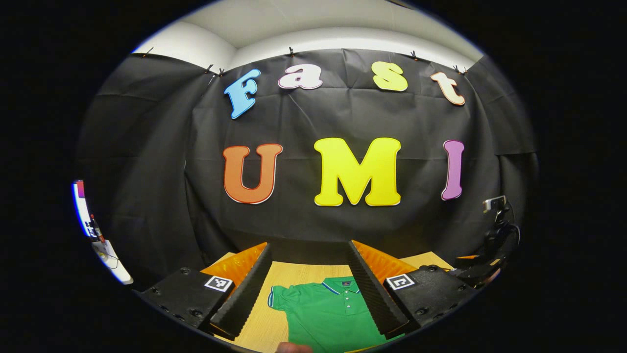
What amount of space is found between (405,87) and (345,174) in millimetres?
624

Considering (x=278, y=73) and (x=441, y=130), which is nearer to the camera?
(x=441, y=130)

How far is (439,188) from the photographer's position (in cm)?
49.0

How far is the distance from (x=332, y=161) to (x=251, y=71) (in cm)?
79.4

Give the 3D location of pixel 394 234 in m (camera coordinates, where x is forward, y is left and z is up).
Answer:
(0.576, -0.356, -0.270)

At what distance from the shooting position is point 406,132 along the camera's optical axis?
57.2cm

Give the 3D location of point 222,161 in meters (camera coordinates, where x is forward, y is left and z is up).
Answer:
(0.684, 0.451, 0.106)

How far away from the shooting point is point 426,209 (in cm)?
52.1

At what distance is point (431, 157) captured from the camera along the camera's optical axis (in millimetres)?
515

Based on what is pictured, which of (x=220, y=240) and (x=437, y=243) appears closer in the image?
(x=437, y=243)

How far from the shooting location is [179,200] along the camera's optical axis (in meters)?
0.587

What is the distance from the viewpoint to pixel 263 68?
66.9 centimetres

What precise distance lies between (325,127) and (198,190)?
2.362ft

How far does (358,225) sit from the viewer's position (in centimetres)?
59.8

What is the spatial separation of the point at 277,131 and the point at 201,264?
0.965 metres

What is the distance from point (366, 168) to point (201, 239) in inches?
37.87

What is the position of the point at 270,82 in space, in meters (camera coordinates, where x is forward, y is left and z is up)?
(0.662, 0.226, 0.587)

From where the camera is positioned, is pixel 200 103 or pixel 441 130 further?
pixel 200 103

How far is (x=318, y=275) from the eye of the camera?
0.538m

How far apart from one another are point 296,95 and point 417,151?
615 mm

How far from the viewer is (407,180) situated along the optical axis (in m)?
0.562
